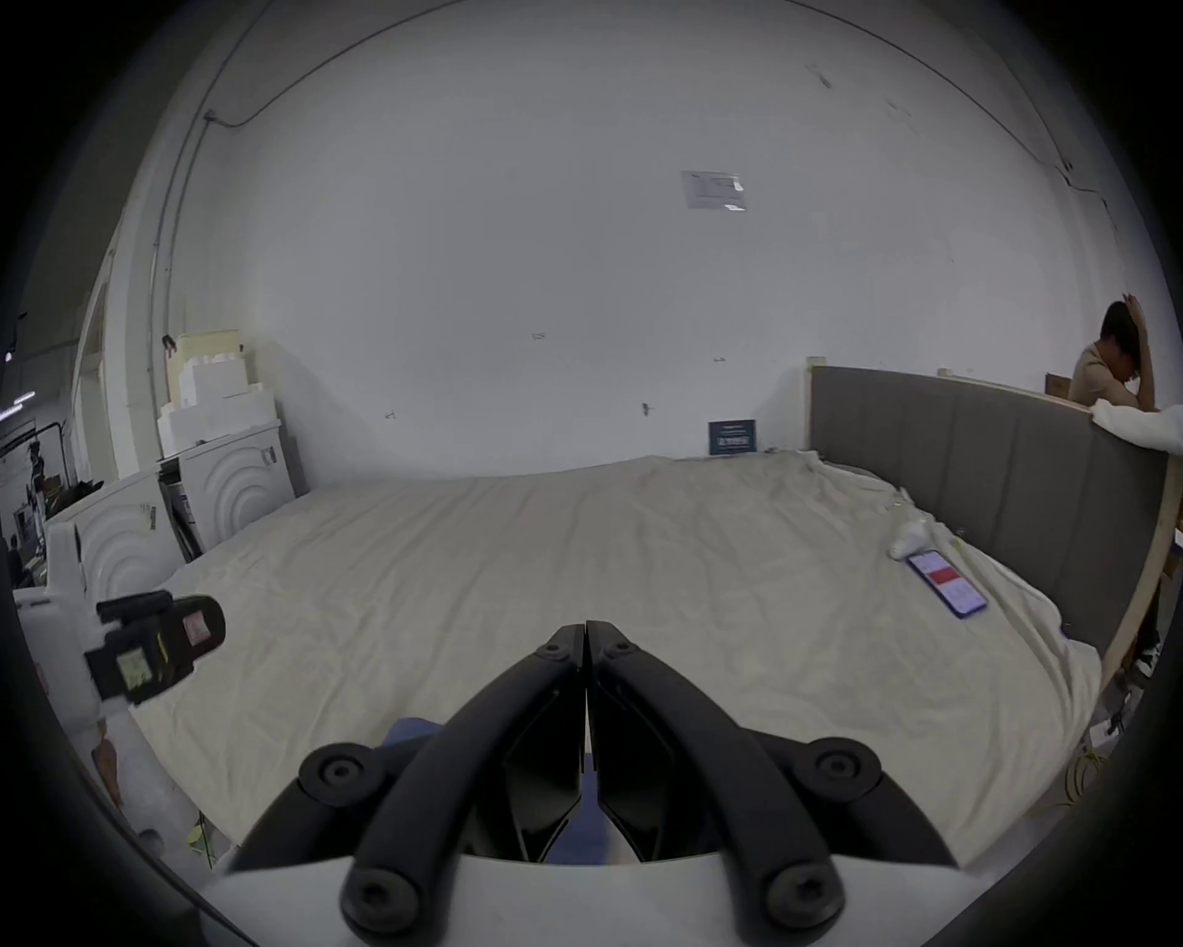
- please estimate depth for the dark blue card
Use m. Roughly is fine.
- 1.18m.
